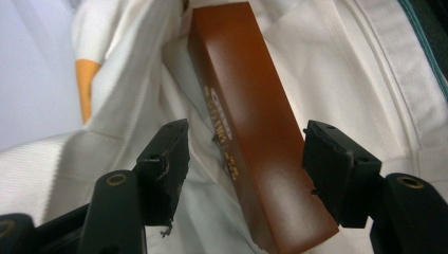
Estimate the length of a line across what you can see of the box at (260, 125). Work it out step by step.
Actual size ~ 6.2 cm
Edges: (219, 142), (293, 113)
Apparent size = sqrt((293 - 219)**2 + (142 - 113)**2) = 79 px
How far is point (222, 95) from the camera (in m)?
0.161
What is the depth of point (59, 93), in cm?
19.3
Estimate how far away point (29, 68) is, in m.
0.190
